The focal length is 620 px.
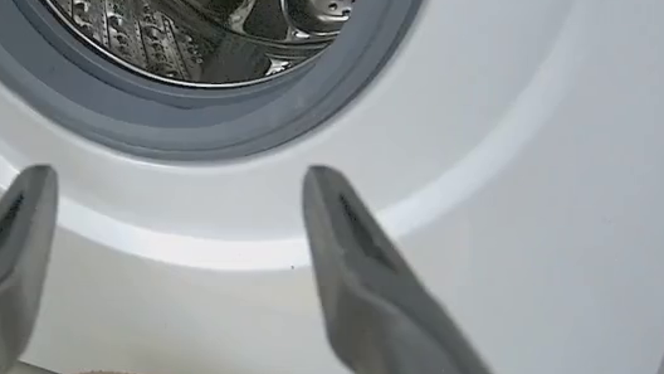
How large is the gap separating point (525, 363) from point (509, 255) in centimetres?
8.6

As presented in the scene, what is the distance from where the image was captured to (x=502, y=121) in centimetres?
34.4

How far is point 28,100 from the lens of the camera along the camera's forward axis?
0.413 metres

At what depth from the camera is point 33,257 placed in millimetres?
88

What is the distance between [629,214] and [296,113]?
17.2cm

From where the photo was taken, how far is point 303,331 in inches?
17.91

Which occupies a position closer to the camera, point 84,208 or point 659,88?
point 659,88

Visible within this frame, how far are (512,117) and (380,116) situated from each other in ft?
0.215

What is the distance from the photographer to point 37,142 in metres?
0.437

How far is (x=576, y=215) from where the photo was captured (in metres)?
0.351

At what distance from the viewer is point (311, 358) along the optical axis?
0.470m

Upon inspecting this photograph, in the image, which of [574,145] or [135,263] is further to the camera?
[135,263]

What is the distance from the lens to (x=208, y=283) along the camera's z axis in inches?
17.78

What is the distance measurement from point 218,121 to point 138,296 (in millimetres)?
179

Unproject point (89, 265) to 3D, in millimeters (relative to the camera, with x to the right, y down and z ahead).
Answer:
(-194, 65, 479)

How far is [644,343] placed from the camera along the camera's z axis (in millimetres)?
389

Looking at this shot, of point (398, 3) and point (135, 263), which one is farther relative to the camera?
point (135, 263)

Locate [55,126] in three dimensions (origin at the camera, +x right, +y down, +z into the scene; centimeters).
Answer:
(-20.1, -4.4, 42.5)

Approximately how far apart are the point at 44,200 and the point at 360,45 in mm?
257

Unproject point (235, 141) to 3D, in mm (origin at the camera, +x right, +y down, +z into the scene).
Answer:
(-60, -28, 392)

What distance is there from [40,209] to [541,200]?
11.68 inches
